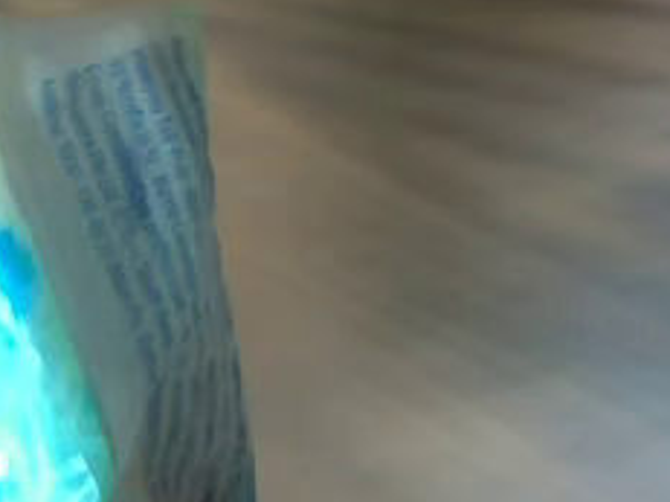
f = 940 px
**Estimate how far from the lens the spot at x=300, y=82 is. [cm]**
about 16.9 centimetres

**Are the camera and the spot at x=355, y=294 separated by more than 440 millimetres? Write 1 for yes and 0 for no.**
0

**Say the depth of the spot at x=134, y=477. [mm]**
about 84 millimetres

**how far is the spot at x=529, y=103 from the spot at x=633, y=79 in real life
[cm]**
about 1.5 centimetres

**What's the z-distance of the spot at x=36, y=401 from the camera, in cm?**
about 7.9 centimetres

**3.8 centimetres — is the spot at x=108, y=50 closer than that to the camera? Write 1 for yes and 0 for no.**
0

